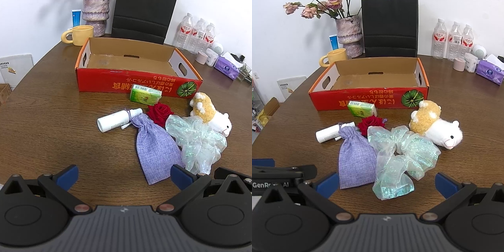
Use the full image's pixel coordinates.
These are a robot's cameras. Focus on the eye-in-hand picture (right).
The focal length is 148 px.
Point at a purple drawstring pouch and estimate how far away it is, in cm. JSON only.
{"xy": [355, 154], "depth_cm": 28.0}
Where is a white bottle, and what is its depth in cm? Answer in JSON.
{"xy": [328, 134], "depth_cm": 32.4}
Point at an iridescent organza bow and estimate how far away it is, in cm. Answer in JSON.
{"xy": [401, 157], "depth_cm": 25.2}
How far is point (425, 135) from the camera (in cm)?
30.3
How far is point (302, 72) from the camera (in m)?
0.945
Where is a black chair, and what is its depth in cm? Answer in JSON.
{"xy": [389, 25], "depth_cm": 51.4}
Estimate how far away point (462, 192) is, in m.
0.074
